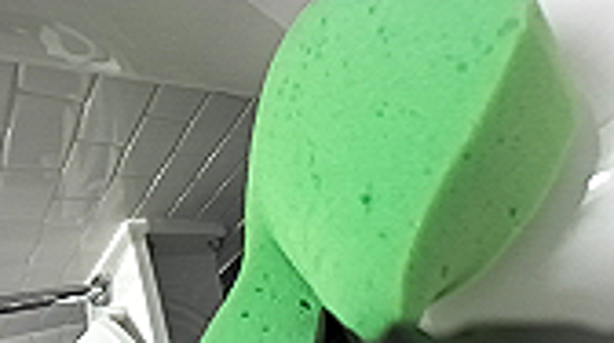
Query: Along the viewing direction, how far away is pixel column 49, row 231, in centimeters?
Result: about 66.2 centimeters
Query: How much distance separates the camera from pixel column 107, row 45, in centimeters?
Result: about 23.2 centimeters
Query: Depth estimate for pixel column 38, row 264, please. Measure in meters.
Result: about 0.736 meters
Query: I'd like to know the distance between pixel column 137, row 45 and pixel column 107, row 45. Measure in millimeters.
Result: about 20 millimeters
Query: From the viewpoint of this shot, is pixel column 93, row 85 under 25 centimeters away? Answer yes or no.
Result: no
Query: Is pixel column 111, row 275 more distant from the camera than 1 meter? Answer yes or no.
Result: no
